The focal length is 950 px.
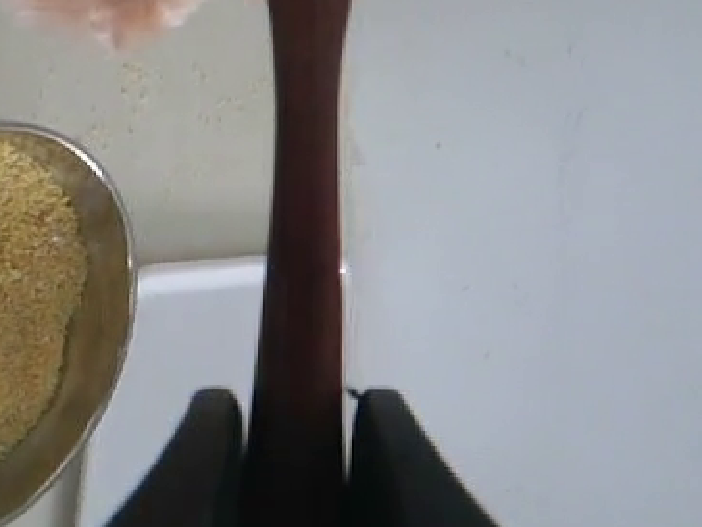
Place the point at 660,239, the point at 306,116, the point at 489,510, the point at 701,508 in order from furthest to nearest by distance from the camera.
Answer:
the point at 489,510 → the point at 701,508 → the point at 660,239 → the point at 306,116

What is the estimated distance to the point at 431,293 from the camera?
66.7cm

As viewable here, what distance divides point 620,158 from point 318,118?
0.49 meters

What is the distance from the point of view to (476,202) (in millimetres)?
627

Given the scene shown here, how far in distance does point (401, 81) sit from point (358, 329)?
0.19 metres

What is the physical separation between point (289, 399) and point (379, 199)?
0.56 metres

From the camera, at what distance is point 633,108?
0.56m

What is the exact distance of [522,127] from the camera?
0.59 metres

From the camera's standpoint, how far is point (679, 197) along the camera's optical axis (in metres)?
0.56

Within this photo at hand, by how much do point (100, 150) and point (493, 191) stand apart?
0.921 ft

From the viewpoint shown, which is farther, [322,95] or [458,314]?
[458,314]

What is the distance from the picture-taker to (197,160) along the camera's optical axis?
1.641ft

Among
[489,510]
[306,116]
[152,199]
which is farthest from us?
[489,510]

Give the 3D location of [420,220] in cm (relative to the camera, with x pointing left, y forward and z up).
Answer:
(-4.7, 65.2, 3.0)

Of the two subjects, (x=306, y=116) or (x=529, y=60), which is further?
(x=529, y=60)

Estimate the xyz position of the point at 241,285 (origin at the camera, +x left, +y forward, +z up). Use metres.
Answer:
(0.065, 0.558, -0.013)

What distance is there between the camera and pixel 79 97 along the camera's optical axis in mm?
409

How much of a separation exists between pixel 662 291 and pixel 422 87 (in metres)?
0.20

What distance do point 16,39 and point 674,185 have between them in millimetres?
374

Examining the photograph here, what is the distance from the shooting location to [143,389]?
0.49 m

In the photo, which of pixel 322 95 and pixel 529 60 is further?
pixel 529 60

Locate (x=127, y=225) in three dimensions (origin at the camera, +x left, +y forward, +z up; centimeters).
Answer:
(8.3, 34.9, 1.4)

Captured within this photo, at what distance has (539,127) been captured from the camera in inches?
23.15
